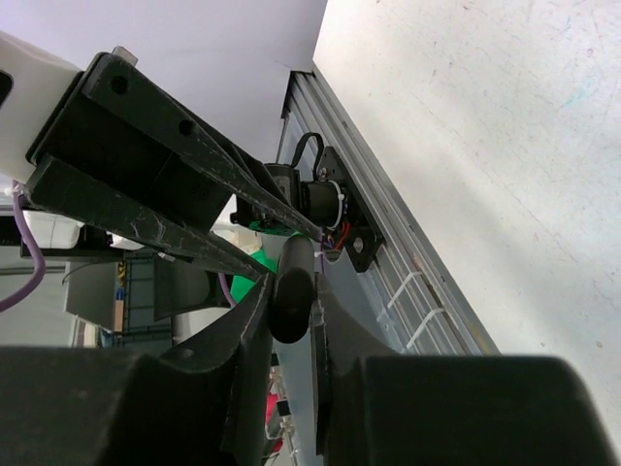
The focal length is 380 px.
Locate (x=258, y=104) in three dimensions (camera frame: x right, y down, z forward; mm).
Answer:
(-102, -261, 737)

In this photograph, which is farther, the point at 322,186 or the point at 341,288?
the point at 341,288

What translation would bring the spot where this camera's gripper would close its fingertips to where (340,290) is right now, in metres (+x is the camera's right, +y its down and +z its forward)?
(0.049, 0.060, 0.412)

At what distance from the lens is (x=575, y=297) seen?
9.39 inches

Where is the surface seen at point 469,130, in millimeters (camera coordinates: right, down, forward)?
(133, -91, 319)

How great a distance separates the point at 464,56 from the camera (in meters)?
0.320

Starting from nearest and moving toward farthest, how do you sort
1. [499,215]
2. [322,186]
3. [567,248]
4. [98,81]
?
[98,81], [567,248], [499,215], [322,186]

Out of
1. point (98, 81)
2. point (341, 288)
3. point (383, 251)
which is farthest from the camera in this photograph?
point (341, 288)

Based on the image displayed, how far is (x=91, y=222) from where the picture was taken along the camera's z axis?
0.564 ft

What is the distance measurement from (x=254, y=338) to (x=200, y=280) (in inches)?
77.91

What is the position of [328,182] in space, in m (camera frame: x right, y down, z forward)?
(0.024, -0.077, 0.516)

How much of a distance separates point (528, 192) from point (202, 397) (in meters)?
0.281

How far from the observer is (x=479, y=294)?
311 millimetres

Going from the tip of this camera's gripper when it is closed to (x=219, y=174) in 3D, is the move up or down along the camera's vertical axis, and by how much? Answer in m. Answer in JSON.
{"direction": "up", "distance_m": 0.047}

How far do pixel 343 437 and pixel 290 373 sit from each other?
30.54 inches

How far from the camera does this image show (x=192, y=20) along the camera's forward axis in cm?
59.8

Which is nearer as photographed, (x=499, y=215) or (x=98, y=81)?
(x=98, y=81)

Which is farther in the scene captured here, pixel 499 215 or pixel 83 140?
pixel 499 215

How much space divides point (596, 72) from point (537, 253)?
0.384 ft

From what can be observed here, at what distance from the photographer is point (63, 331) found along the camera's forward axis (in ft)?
8.389

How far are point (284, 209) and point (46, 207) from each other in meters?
0.104

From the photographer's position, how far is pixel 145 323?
2.492 meters

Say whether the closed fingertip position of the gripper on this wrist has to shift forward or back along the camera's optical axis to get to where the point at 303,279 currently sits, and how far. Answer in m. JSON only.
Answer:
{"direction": "back", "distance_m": 0.024}

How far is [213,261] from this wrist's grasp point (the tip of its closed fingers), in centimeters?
5.8

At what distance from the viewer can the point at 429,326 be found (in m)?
0.378

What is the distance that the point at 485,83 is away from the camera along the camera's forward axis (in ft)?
0.985

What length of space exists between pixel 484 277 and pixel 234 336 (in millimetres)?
272
